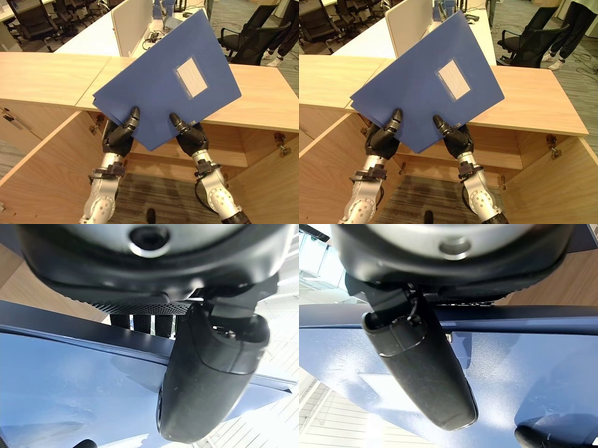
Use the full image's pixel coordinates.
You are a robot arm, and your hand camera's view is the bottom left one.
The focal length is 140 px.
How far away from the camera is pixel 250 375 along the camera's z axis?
62 millimetres

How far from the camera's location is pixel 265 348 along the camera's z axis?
5.9 cm

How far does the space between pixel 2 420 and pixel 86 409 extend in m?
0.075

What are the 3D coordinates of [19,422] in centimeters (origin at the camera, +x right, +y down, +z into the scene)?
(-13.2, 7.9, 13.6)

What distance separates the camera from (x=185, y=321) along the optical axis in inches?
2.86

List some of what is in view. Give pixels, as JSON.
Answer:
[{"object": "folder", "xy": [70, 392]}]

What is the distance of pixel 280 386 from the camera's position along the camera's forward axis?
0.148 metres

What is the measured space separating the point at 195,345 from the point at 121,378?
0.077 meters

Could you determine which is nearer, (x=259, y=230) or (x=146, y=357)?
(x=259, y=230)

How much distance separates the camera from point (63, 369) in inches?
4.29

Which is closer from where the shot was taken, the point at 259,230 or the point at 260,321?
the point at 259,230

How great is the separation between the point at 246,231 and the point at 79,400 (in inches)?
6.30

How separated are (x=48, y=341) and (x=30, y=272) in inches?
25.19

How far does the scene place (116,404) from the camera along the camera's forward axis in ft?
0.478

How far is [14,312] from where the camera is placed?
0.302 ft

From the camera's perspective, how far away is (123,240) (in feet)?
0.142

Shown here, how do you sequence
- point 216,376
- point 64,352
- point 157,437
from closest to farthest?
point 216,376 < point 64,352 < point 157,437

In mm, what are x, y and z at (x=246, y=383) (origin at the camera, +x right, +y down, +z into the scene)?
(41, 19, 65)
